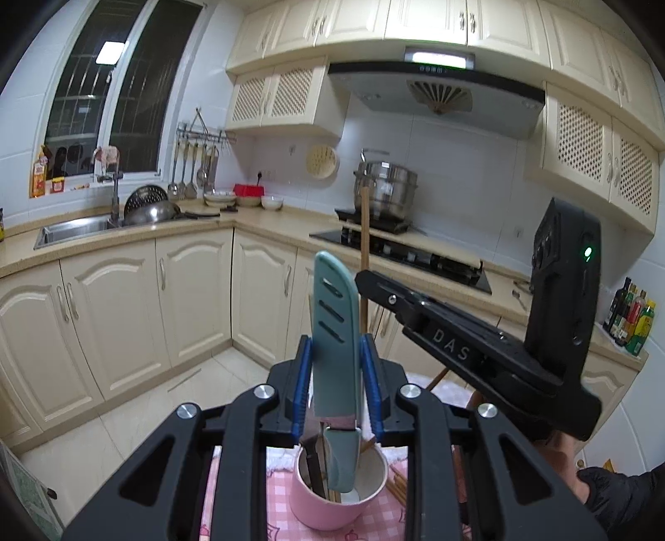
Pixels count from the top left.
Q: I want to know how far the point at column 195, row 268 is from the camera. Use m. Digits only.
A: 1.06
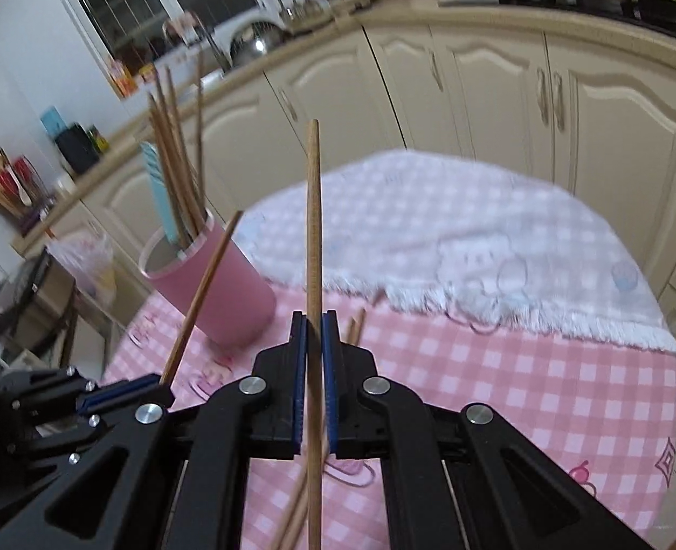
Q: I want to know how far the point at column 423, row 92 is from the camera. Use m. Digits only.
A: 1.01
